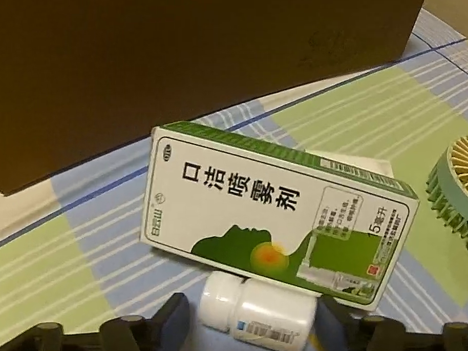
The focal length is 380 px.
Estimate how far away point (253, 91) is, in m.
0.251
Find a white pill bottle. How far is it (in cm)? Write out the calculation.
Position in the image: (261, 313)
Opposite edges: (201, 296), (311, 328)
Size in pixels = √((311 − 201)² + (328 − 296)²) = 115 px
Actual size ≈ 4.7 cm
Distance from the camera = focal length × actual size ÷ size in pixels = 380 × 4.7 ÷ 115 = 15.5 cm
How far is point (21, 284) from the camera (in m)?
0.170
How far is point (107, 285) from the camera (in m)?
0.177
